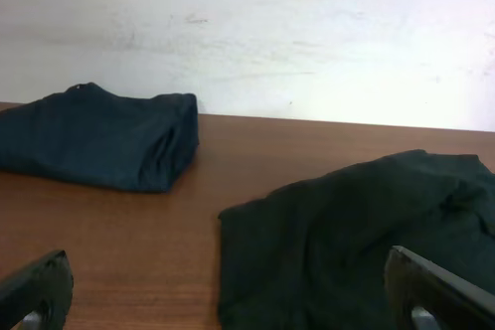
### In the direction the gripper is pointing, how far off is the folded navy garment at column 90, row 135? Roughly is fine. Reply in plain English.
Something like 13in.

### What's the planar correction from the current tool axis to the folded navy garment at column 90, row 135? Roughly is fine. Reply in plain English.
Go 7in left and 4in down.

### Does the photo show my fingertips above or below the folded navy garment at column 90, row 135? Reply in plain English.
The fingertips appear below the folded navy garment at column 90, row 135 in the photo.

